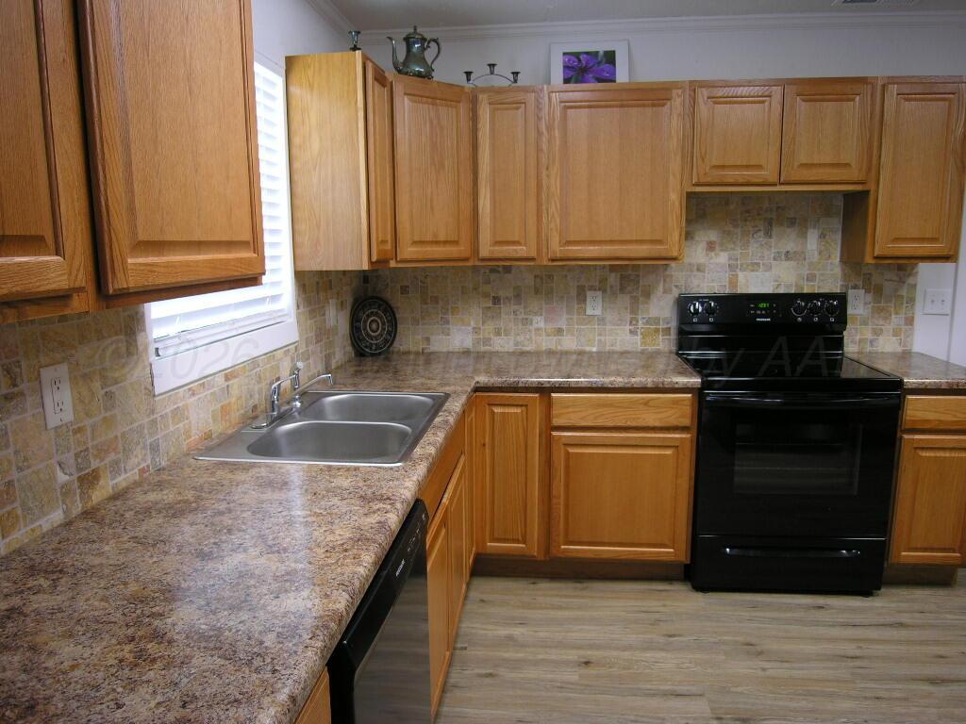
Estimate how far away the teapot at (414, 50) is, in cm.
276.7
